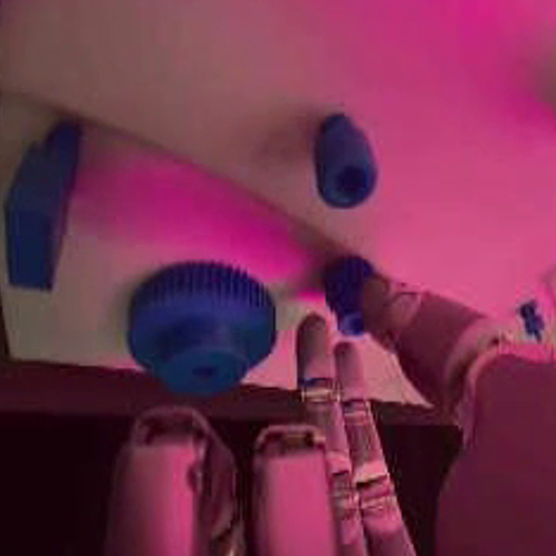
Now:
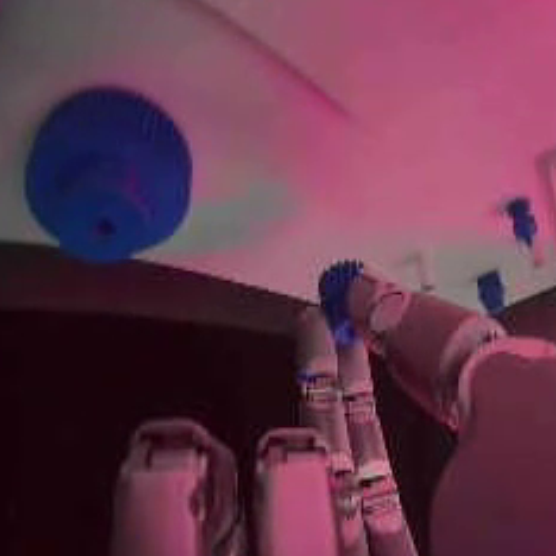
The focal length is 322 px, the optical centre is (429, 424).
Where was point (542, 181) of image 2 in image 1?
[546, 290]
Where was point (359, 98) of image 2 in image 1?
[409, 262]
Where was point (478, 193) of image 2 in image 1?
[495, 305]
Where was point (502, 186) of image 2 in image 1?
[514, 297]
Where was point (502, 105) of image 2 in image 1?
[515, 249]
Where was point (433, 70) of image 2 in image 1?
[465, 237]
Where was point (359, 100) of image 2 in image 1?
[409, 263]
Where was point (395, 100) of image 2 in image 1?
[435, 260]
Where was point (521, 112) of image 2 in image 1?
[530, 250]
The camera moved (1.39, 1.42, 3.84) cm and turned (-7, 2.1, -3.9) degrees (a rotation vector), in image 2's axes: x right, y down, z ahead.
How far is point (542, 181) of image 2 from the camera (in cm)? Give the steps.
Match in image 1: (546, 290)
Lens distortion: too large to triangulate
Depth ~ 14.2 cm
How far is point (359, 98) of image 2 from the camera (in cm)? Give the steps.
Match in image 1: (409, 262)
Lens distortion: too large to triangulate
Depth ~ 8.3 cm
